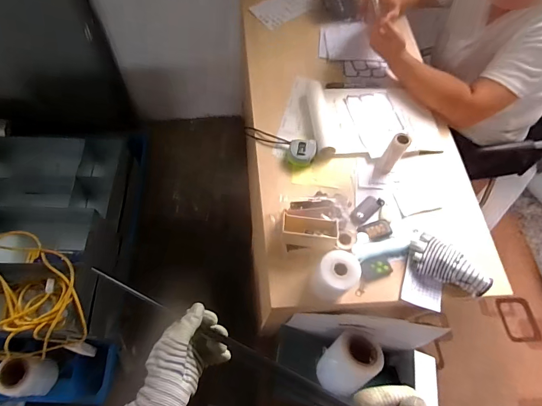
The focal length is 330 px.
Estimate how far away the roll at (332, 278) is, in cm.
62.7
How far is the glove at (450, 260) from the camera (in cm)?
66.3
